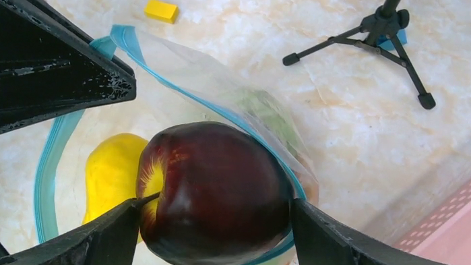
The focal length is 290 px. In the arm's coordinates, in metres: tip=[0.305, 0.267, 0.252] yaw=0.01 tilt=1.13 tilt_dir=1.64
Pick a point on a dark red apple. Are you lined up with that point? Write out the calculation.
Dark red apple: pixel (214, 222)
Spot straight below the gripper: (216, 204)
Error right in the picture: about 0.003 m
Error up in the picture: about -0.011 m
Picture right, in the arm's axes = (cos(yaw), sin(yaw)) = (cos(0.01), sin(0.01)) = (1.000, 0.010)
Picture up, in the arm's axes = (-sin(yaw), cos(yaw)) = (-0.010, 1.000)
Move = error right * picture right + error up * picture up = 0.003 * (1.000, 0.010) + (-0.011) * (-0.010, 1.000) = (0.003, -0.011) m
Goal = tip + move = (0.305, 0.267) + (0.003, -0.011) = (0.308, 0.256) m
Length of the move = sqrt(0.003^2 + (-0.011)^2) = 0.011 m
Lined up (within 0.02 m)? 0.011 < 0.02, so yes
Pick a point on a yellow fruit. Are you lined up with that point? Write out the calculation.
Yellow fruit: pixel (111, 168)
Spot straight below the gripper: (216, 204)
Error right in the picture: about -0.061 m
Error up in the picture: about 0.021 m
Picture right, in the arm's axes = (cos(yaw), sin(yaw)) = (cos(0.01), sin(0.01)) = (1.000, 0.010)
Picture up, in the arm's axes = (-sin(yaw), cos(yaw)) = (-0.010, 1.000)
Move = error right * picture right + error up * picture up = -0.061 * (1.000, 0.010) + 0.021 * (-0.010, 1.000) = (-0.061, 0.020) m
Goal = tip + move = (0.305, 0.267) + (-0.061, 0.020) = (0.244, 0.287) m
Length of the move = sqrt((-0.061)^2 + 0.020^2) = 0.064 m
Lined up (within 0.02 m)? 0.064 >= 0.02, so no
